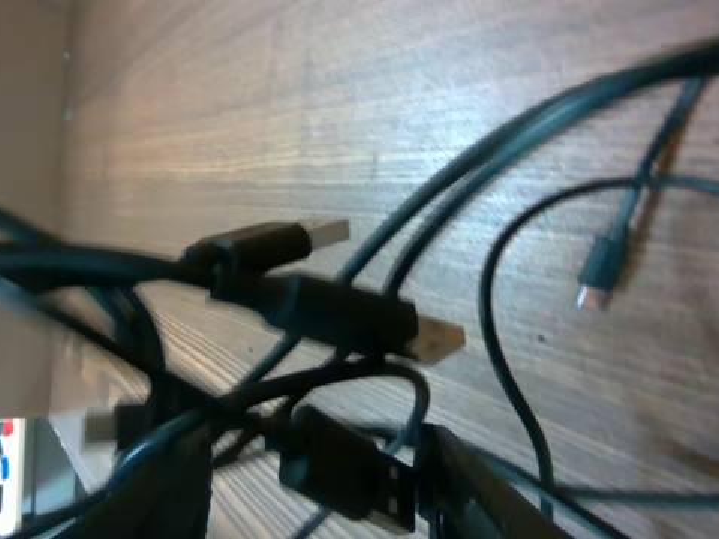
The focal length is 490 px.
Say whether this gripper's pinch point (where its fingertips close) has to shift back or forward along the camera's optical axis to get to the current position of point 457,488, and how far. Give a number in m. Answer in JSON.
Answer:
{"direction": "back", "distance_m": 0.021}

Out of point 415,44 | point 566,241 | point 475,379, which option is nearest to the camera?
point 566,241

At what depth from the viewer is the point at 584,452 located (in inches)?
6.46

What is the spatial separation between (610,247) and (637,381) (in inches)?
1.63

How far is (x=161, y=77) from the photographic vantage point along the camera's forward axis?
44.1cm

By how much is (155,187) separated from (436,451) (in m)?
0.43

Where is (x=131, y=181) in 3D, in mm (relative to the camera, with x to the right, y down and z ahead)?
(-242, -93, 495)

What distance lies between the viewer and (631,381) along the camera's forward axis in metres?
0.15

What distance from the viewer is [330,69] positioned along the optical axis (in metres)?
0.26

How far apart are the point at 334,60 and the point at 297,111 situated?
0.126ft

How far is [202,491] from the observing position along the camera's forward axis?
0.280 feet

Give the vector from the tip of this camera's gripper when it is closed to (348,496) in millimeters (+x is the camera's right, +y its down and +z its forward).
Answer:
(6, 11, 2)

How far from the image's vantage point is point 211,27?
36.5 centimetres

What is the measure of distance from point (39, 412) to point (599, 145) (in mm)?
917

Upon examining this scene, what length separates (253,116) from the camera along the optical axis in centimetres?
31.7

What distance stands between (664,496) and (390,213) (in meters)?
0.14

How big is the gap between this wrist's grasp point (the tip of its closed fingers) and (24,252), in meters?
0.06

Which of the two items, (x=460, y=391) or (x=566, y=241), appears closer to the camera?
(x=566, y=241)

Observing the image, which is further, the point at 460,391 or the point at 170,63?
the point at 170,63

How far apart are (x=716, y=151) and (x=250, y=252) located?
0.431 feet

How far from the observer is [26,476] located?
1744mm

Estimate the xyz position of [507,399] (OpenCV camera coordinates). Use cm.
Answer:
(5.4, 4.8, 18.4)

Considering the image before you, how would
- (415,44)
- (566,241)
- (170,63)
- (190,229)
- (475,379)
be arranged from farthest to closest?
(170,63) → (190,229) → (415,44) → (475,379) → (566,241)

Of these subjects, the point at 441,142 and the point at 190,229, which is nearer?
the point at 441,142

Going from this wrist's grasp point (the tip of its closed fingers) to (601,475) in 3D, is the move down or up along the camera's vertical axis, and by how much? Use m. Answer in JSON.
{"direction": "down", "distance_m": 0.031}

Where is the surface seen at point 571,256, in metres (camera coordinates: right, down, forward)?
(0.070, -0.004, 0.168)

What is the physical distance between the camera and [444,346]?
118mm
